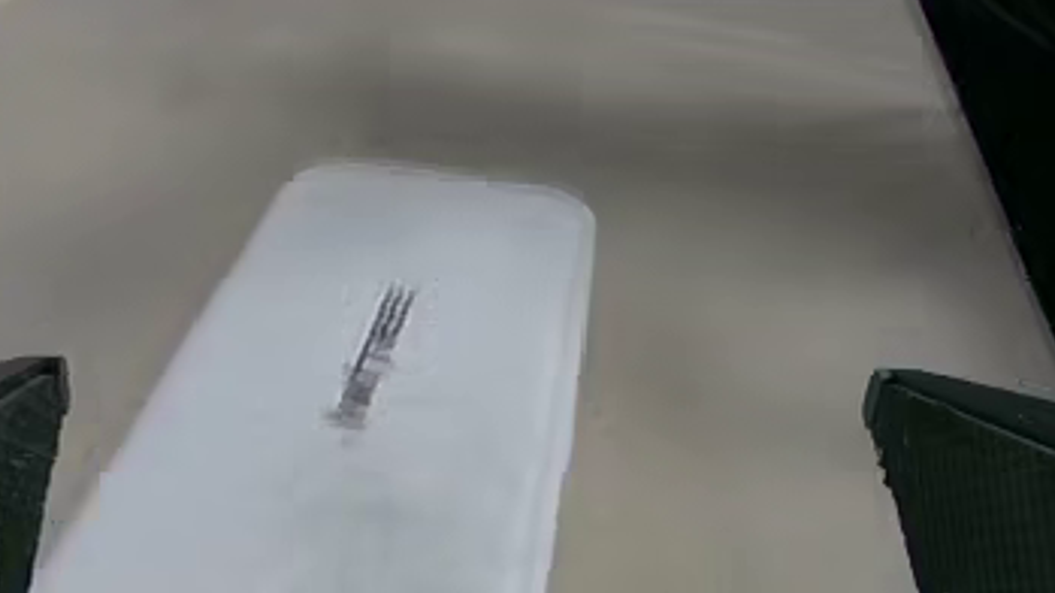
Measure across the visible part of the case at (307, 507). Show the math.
Actual size ≈ 8.5 cm
Edge pixels: (104, 474), (555, 549)
Size in pixels = √((555 - 104)² + (549 - 474)²) = 457 px
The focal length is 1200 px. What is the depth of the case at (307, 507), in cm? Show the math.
Depth = focal length · actual size / size in pixels = 1200 · 8.5 / 457 = 22.3 cm
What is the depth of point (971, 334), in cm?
32.0
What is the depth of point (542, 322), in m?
0.268
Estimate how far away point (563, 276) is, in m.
0.284
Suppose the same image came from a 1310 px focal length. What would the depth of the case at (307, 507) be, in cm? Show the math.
Depth = focal length · actual size / size in pixels = 1310 · 8.5 / 457 = 24.4 cm
